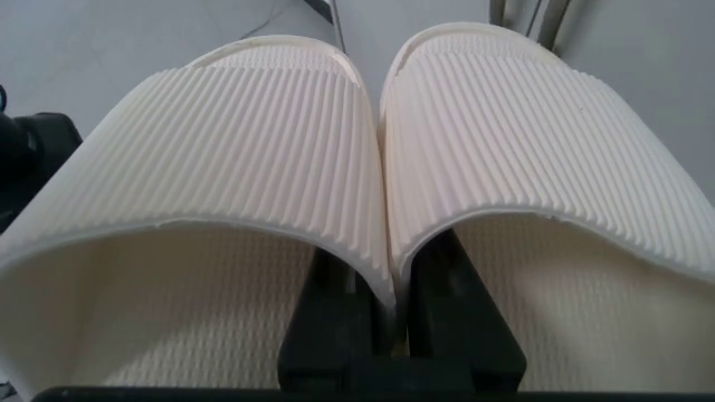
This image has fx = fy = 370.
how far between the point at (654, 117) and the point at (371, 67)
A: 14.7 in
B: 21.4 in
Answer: A
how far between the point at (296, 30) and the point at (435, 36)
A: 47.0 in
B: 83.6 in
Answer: A
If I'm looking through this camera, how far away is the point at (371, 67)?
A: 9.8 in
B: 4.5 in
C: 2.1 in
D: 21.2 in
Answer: D
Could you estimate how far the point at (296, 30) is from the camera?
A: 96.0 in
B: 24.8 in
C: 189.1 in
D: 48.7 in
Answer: D
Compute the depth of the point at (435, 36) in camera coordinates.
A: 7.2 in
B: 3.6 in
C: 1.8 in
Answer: A
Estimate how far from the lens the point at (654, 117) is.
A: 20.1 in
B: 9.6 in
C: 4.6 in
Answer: B
